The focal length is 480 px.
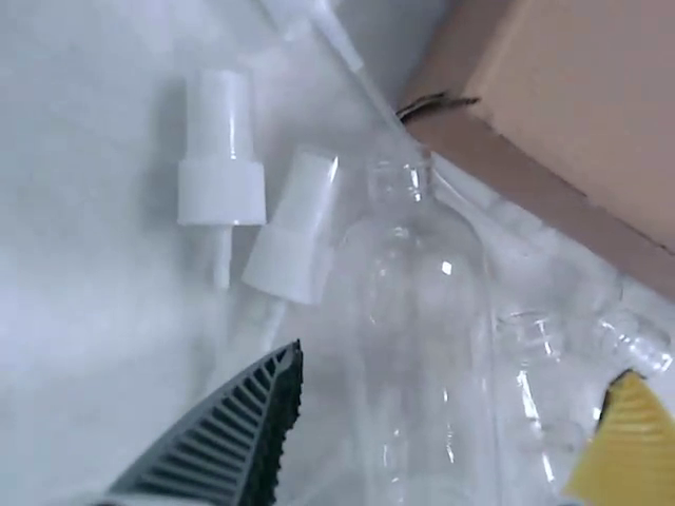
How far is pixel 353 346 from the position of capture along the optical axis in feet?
0.454

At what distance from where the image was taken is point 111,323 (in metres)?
0.134

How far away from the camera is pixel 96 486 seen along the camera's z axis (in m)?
0.143

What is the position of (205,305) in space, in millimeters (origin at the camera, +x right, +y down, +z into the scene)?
(-39, 15, 139)

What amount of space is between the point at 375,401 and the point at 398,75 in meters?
0.095

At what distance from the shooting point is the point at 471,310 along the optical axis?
0.479ft

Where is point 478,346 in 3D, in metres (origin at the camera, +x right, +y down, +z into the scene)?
(0.044, 0.029, 0.148)

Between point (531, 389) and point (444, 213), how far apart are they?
69 millimetres

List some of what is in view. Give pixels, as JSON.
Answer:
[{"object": "topless clear bottle", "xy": [417, 306]}]

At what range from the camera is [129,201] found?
12.8 cm

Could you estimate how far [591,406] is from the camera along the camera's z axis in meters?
0.167

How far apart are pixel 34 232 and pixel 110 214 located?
0.064 feet

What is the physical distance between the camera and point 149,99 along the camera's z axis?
0.125 m

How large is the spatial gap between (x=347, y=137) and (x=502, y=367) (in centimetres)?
8.9

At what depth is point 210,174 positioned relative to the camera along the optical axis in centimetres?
12.5
